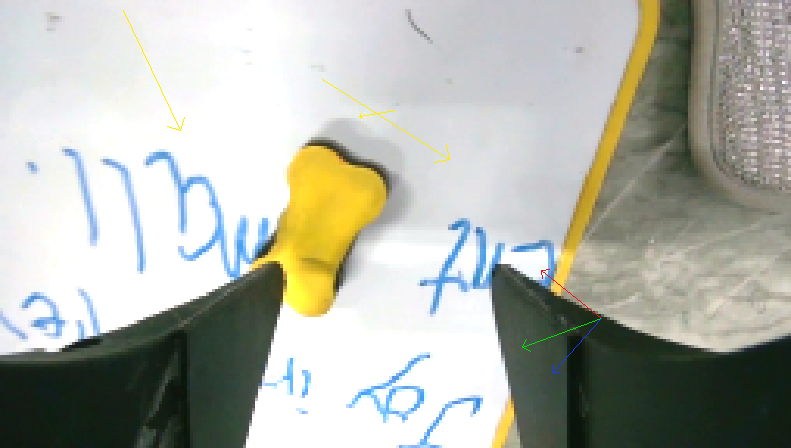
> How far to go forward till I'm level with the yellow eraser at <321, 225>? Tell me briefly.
22 millimetres from the fingertips.
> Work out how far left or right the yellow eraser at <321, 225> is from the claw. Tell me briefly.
Something like 27 millimetres left.
